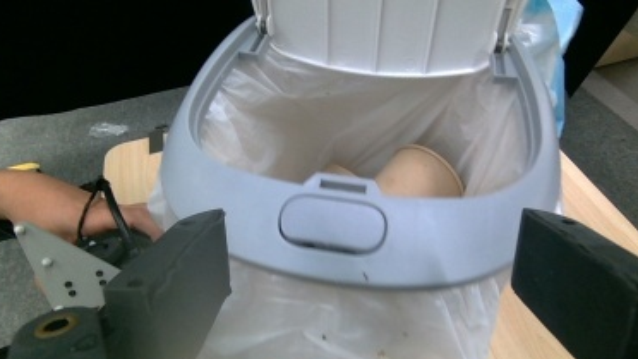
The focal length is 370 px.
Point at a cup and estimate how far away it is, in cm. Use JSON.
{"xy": [417, 176], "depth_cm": 28.8}
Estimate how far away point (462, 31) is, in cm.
22.3
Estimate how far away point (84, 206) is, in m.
0.322
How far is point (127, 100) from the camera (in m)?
1.612
